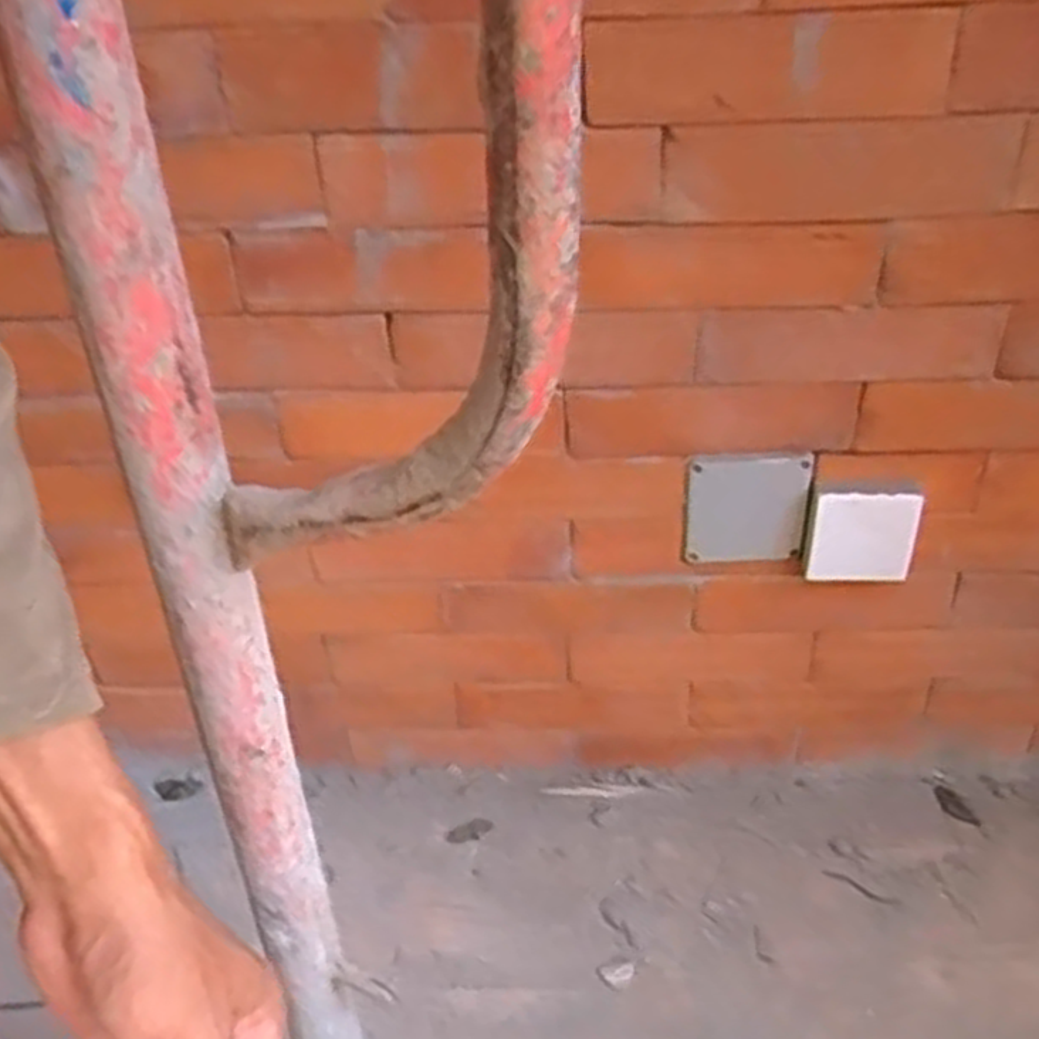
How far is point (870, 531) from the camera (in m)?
0.893
